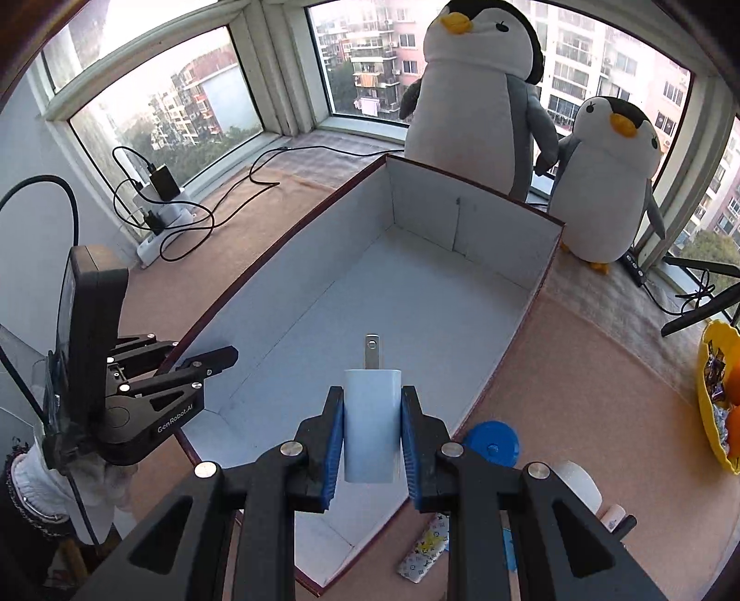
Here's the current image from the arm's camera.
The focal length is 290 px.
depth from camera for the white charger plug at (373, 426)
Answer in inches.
3.9
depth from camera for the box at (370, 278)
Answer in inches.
12.2
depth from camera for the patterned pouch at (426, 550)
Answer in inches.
6.6
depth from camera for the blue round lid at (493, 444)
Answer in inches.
8.0
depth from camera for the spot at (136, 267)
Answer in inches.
15.3
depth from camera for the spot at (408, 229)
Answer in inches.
13.1
